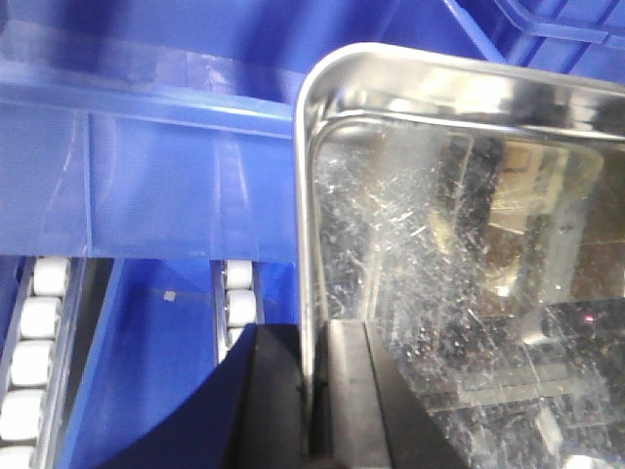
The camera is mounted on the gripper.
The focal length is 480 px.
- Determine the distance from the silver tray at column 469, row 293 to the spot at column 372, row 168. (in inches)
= 2.2
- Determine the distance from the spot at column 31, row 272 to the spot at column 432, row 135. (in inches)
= 13.7
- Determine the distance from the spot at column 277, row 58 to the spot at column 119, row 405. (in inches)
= 21.9
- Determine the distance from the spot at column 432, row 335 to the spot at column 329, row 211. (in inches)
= 2.1
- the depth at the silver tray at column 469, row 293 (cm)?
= 16.9
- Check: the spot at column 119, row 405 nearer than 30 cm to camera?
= No
